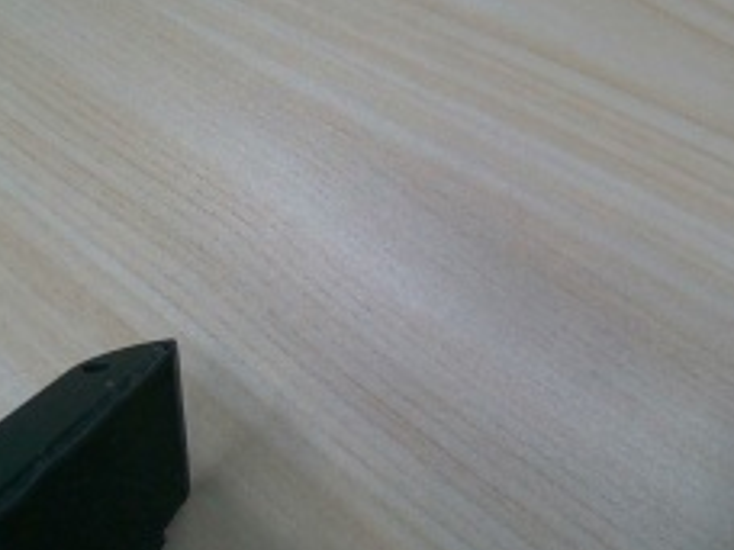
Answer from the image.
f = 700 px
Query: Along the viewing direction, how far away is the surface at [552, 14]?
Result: Approximately 146 mm
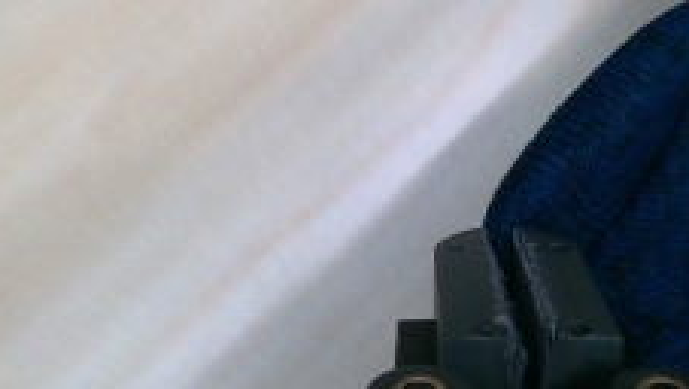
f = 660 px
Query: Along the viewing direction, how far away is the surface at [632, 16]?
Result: Approximately 171 mm
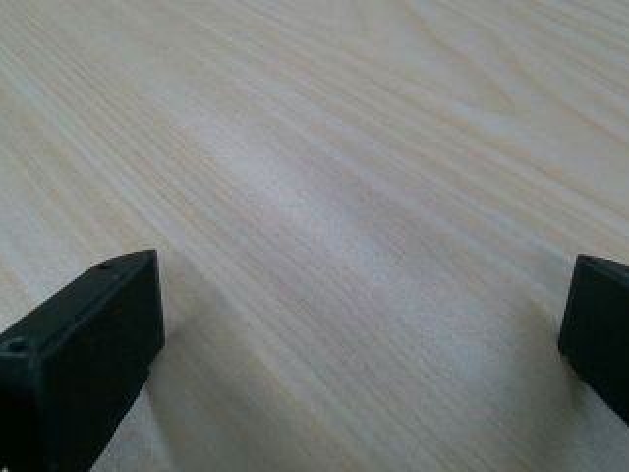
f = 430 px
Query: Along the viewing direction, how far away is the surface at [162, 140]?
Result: Approximately 126 mm
